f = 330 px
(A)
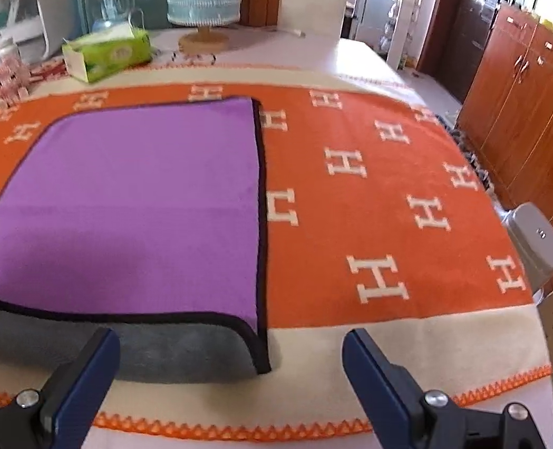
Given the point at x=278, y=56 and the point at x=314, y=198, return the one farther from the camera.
The point at x=278, y=56
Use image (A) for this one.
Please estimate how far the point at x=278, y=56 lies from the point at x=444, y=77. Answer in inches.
115.0 inches
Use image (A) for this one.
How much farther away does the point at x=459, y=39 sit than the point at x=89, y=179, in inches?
79.9 inches
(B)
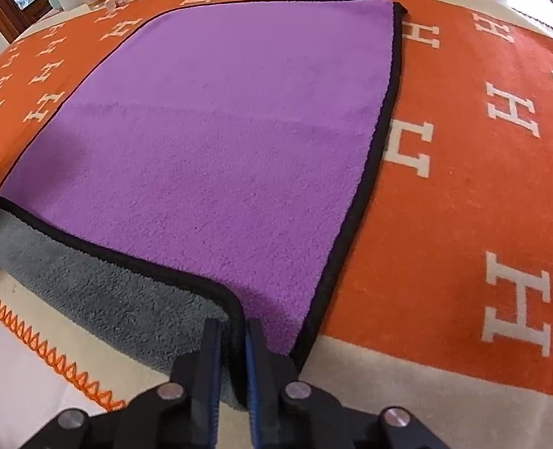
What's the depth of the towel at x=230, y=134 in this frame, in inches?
7.6 inches
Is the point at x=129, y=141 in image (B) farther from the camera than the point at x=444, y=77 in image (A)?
Nope
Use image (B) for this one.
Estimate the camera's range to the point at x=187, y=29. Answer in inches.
10.9 inches
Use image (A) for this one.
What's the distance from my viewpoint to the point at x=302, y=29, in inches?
27.2 inches
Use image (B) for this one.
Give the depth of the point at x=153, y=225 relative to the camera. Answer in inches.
6.6 inches
